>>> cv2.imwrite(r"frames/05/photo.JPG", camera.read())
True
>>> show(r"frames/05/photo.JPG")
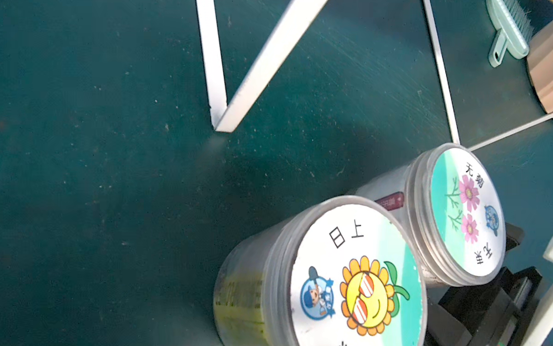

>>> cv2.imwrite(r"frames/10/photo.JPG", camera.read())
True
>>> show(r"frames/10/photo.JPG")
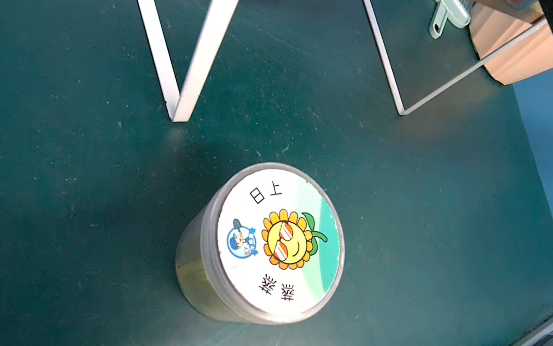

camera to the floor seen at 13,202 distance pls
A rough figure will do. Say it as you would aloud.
nineteen centimetres
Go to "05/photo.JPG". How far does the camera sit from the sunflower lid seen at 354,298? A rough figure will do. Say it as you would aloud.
twelve centimetres
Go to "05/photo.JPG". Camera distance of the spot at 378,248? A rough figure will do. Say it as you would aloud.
thirteen centimetres
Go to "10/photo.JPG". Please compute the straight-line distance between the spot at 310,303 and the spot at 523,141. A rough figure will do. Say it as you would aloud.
fifty-nine centimetres
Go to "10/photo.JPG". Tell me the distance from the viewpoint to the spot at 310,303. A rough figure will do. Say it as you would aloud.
sixteen centimetres
